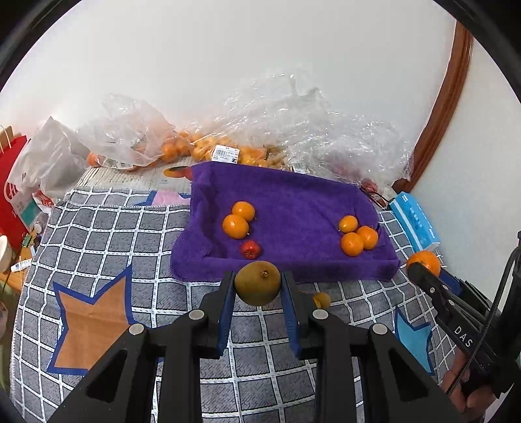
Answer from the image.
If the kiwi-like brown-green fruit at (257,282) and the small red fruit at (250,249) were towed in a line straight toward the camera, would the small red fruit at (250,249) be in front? No
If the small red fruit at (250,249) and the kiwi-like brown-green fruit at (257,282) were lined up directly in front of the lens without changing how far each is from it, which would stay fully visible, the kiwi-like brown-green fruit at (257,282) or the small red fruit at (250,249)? The kiwi-like brown-green fruit
